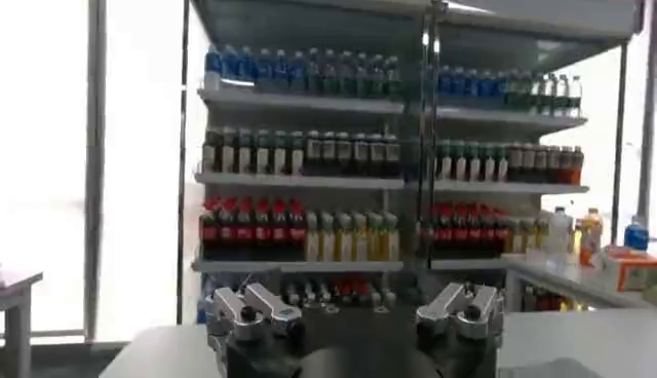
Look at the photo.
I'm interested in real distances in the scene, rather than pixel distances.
As the crow flies, the point at (x=409, y=258) to the point at (x=562, y=324) is 0.8 meters.
The depth at the point at (x=164, y=61) is 1.9 meters.
As far as I can tell, the point at (x=409, y=258) is 1.5 meters from the camera.
Along the camera's viewing axis, the point at (x=318, y=287) is 1.6 meters out.
Looking through the camera, the point at (x=355, y=82) is about 1.5 meters away.
From where the picture was taken, the point at (x=562, y=324) is about 0.7 meters away.
The distance of the point at (x=318, y=287) from the point at (x=327, y=67) is about 1.0 meters.
Seen from the camera, the point at (x=327, y=67) lies at a depth of 1.5 meters.
